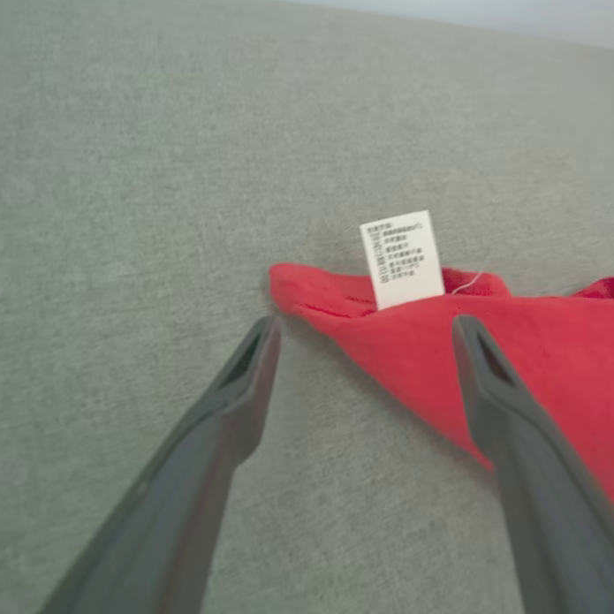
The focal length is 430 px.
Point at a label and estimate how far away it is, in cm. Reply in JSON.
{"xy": [401, 250], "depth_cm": 14.8}
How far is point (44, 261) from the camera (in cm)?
14.7
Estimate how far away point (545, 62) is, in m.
0.353
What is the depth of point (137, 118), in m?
0.185
